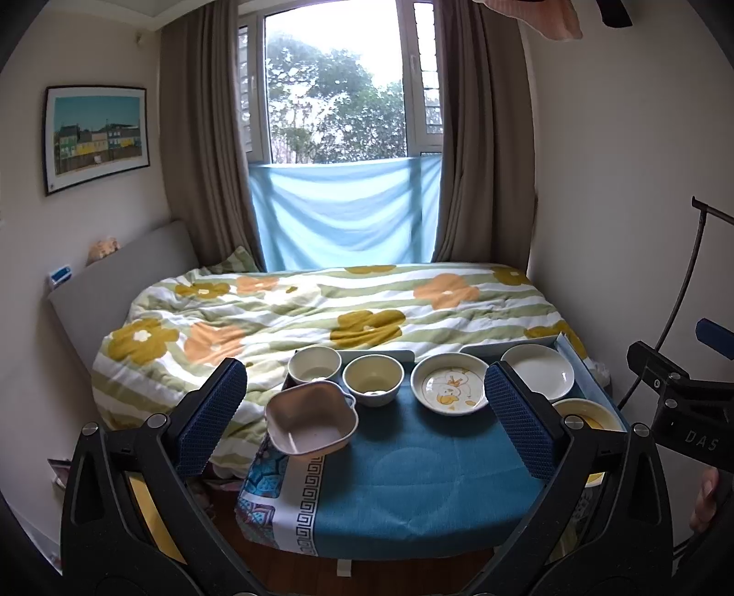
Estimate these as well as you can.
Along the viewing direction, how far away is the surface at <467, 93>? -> Its depth is about 110.4 cm.
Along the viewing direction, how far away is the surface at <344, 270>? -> Its depth is about 136.9 cm.
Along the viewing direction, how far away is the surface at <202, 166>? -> Its depth is about 130.3 cm.
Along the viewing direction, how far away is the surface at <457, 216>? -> Its depth is about 138.0 cm.
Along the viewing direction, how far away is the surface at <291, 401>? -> Its depth is about 44.5 cm.
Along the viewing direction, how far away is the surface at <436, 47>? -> Its depth is about 103.4 cm.
